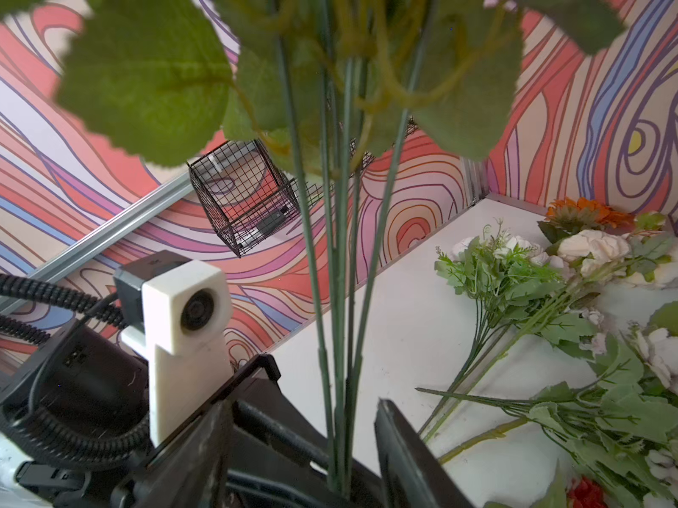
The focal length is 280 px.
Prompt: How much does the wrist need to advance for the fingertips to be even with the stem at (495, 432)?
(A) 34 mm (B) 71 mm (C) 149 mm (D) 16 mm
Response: (C)

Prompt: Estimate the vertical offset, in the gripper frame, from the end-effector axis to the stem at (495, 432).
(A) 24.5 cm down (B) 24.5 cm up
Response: (A)

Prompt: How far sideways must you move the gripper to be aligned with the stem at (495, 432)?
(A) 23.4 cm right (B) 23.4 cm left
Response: (A)

